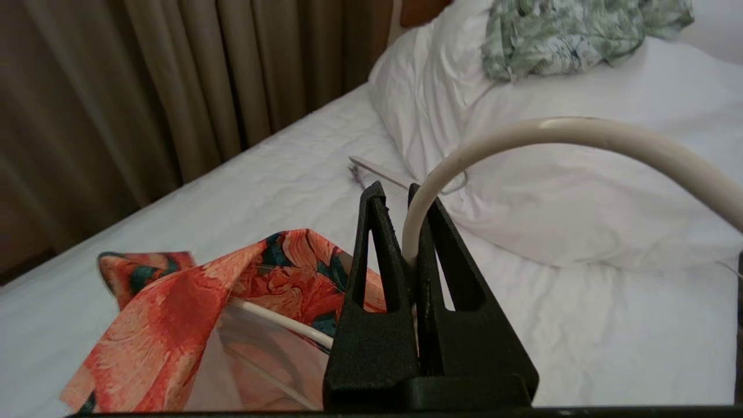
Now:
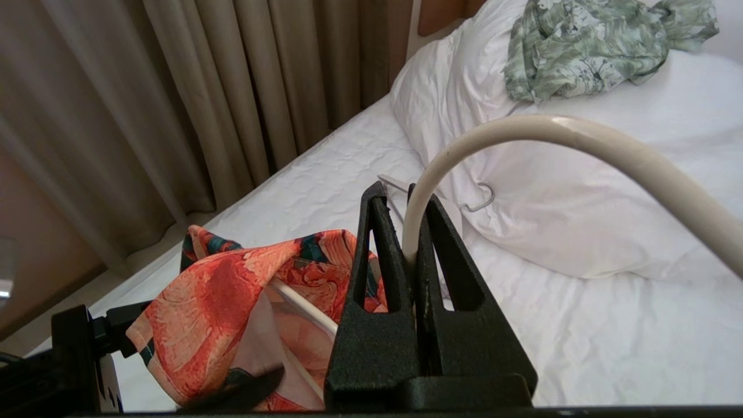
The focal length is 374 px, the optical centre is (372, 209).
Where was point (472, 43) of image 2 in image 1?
[450, 22]
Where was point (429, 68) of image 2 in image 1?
[408, 52]
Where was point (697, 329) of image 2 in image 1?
[668, 319]
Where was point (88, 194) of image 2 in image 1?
[41, 168]
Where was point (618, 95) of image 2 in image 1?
[594, 76]
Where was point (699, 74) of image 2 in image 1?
[674, 60]
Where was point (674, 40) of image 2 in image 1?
[651, 27]
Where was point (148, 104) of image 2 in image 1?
[115, 78]
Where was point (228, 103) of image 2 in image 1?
[202, 84]
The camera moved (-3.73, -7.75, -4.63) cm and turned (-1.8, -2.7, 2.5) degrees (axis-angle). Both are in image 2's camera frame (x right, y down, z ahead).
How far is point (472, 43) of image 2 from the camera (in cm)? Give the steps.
Match in image 1: (450, 22)
Lens distortion: small
Corrected for the turn = (450, 22) rotated by (1.8, 2.7, -2.5) degrees = (461, 1)
Disparity in y = 1 - 43 = -42 px
Pixels from centre = 1 - 209 = -208 px
Depth = (focal length * move down - pixels from centre * move ahead) / disparity = (374 * (-7.75) - (-208) * (-4.63)) / (-42) = (-2898.5 - 963.04) / (-42) = -3861.54 / (-42) = 91.9 cm
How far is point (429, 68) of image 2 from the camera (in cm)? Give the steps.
Match in image 1: (408, 52)
Lens distortion: small
Corrected for the turn = (408, 52) rotated by (1.8, 2.7, -2.5) degrees = (419, 35)
Disparity in y = 35 - 68 = -33 px
Pixels from centre = 35 - 209 = -174 px
Depth = (focal length * move down - pixels from centre * move ahead) / disparity = (374 * (-7.75) - (-174) * (-4.63)) / (-33) = (-2898.5 - 805.62) / (-33) = -3704.12 / (-33) = 112.2 cm
